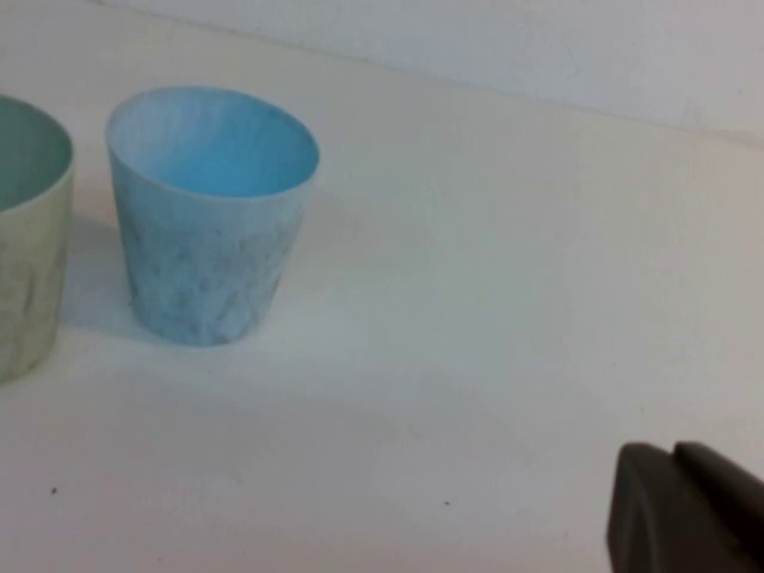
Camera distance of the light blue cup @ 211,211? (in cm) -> 24 centimetres
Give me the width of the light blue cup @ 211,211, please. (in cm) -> 7 centimetres
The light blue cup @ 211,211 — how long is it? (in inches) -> 4 inches
